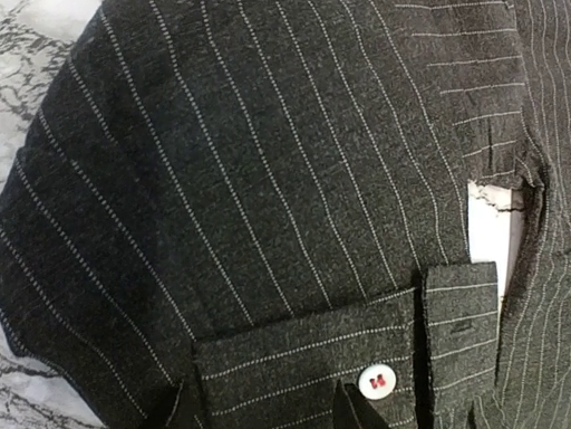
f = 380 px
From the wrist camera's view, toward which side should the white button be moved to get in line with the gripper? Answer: left
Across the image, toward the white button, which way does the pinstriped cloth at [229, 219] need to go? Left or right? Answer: right
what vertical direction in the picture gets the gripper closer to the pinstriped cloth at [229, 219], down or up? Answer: up
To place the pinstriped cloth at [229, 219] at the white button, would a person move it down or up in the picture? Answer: down
